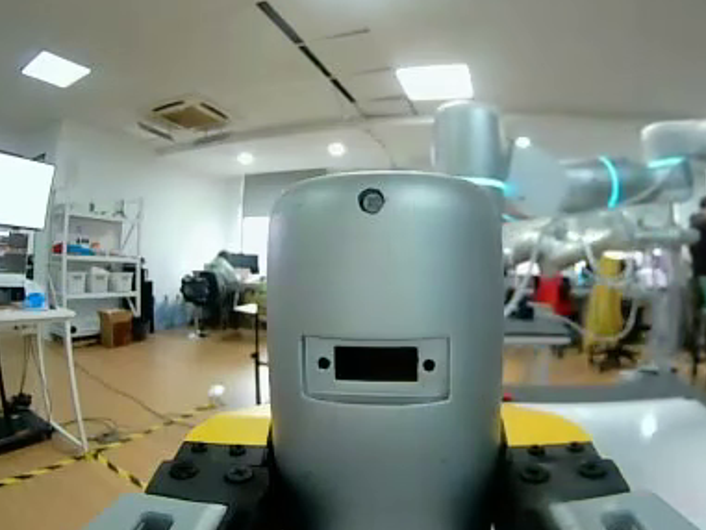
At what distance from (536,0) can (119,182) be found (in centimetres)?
483.3

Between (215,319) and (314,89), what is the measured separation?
3.310 metres

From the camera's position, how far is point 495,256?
0.258ft

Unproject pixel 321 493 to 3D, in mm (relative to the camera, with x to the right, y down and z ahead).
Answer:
(-8, 47, 71)

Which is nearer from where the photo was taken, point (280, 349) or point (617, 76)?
point (280, 349)

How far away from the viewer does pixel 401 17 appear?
222.0 cm

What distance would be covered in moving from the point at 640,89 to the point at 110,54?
460.8 cm

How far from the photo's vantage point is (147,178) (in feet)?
15.348

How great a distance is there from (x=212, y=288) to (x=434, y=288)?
530.3 centimetres

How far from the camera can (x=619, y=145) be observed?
12.450 ft

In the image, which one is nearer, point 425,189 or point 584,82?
point 425,189

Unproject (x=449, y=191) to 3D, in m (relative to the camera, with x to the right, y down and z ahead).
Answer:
(0.018, -0.014, 0.073)

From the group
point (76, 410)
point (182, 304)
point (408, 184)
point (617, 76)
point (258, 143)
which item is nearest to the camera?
point (408, 184)

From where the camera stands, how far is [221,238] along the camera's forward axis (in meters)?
5.855

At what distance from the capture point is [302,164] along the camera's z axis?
5.367 m

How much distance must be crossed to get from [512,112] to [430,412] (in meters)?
4.126

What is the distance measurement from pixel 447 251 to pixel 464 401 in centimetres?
2.9

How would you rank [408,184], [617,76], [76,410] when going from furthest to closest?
[617,76] → [76,410] → [408,184]

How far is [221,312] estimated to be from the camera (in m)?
5.098

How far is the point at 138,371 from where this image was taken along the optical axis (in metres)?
3.034

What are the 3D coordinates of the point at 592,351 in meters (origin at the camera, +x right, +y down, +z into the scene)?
(2.592, 0.998, 3.675)

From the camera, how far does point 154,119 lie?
3866 mm

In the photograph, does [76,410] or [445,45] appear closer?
[76,410]
